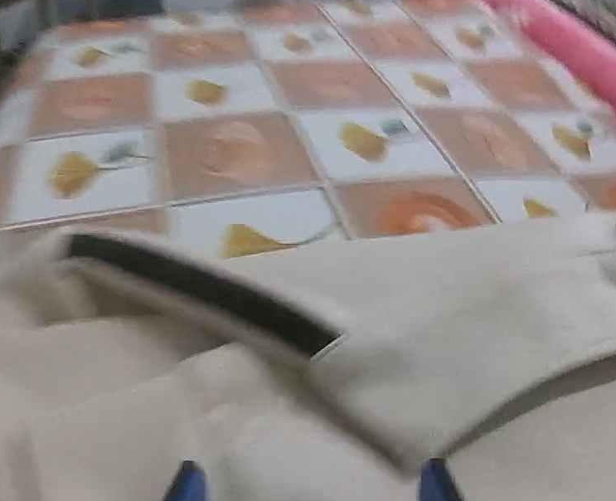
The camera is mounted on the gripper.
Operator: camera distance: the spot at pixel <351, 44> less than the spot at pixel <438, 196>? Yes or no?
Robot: no
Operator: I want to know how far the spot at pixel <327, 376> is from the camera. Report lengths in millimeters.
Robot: 187 mm
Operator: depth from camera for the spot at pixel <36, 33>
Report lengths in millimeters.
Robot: 1543 mm
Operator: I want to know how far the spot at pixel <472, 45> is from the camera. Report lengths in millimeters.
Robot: 515 mm
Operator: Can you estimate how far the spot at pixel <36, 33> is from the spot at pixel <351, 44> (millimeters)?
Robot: 1576 mm
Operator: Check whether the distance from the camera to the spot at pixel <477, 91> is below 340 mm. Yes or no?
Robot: no
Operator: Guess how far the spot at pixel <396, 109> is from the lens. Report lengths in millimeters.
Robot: 399 mm
